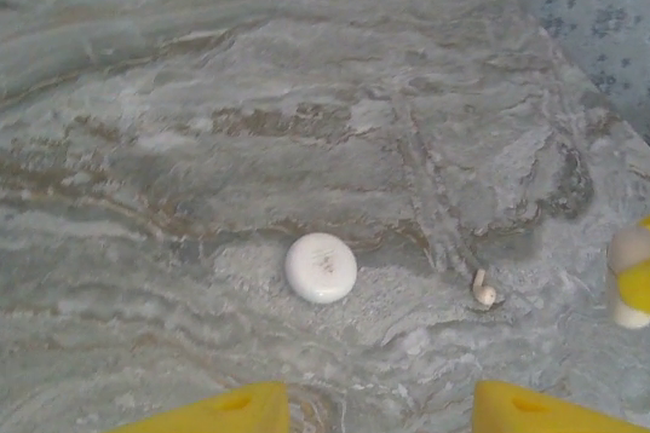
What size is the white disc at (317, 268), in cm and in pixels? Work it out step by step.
Real span ~ 4.7 cm
Edges: (286, 268), (356, 268)
Span in the image = 356 - 286 = 70 px
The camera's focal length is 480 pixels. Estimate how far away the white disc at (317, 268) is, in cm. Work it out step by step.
Depth = focal length * real span / span in the image = 480 * 4.7 / 70 = 32.2 cm
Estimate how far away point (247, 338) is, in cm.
29.6
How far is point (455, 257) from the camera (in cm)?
39.1
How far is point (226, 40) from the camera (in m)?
0.400
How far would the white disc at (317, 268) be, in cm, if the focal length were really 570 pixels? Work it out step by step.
Depth = focal length * real span / span in the image = 570 * 4.7 / 70 = 38.3 cm
